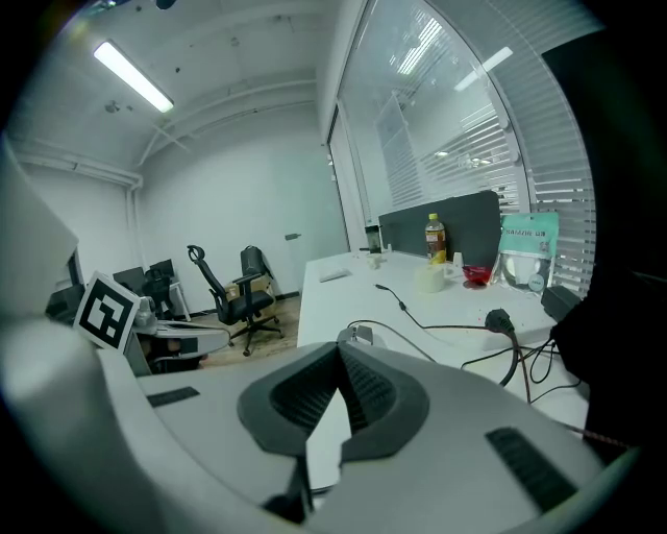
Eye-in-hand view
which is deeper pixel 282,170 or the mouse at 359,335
Pixel 282,170
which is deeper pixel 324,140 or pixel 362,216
Pixel 324,140
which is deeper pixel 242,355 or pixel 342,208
Pixel 342,208
